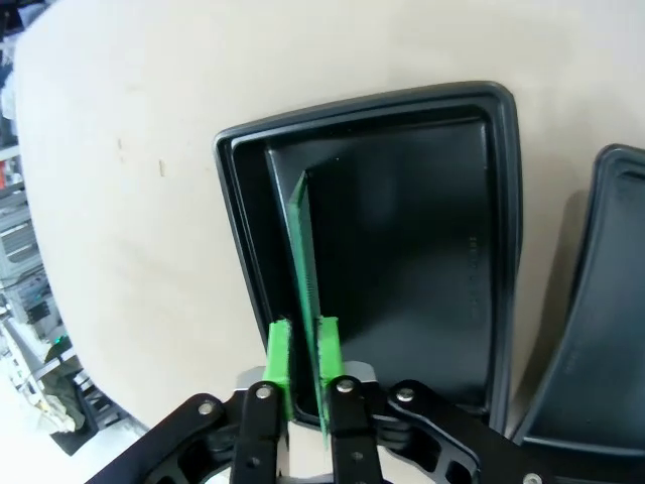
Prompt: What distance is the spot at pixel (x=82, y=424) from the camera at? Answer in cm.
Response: Approx. 203.3 cm.

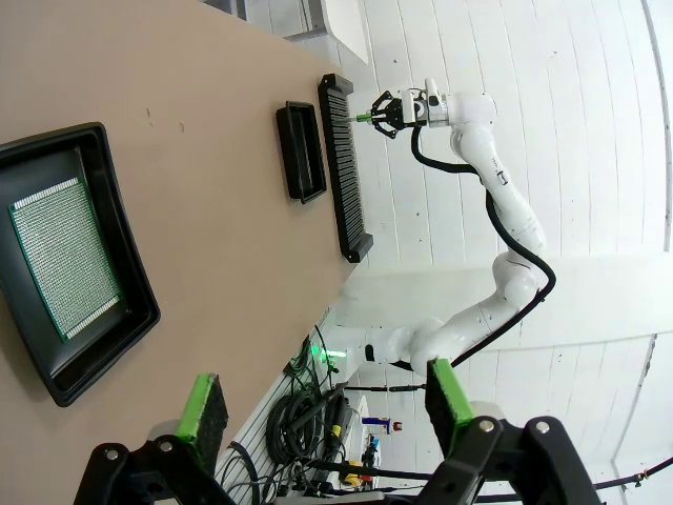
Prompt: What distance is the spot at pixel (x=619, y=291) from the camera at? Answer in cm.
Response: Approx. 175.7 cm.

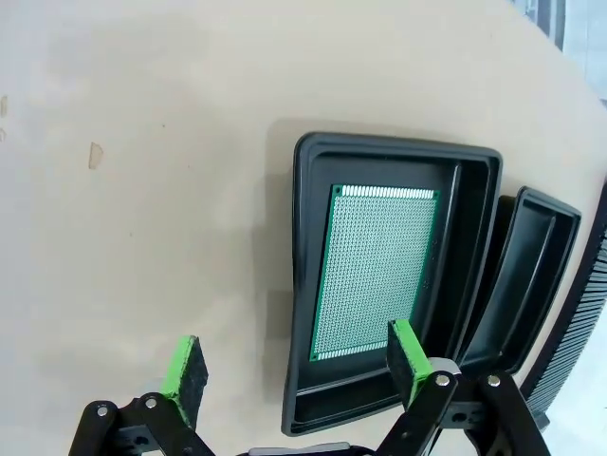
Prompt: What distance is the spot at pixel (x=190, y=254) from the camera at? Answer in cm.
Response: Approx. 16.7 cm.

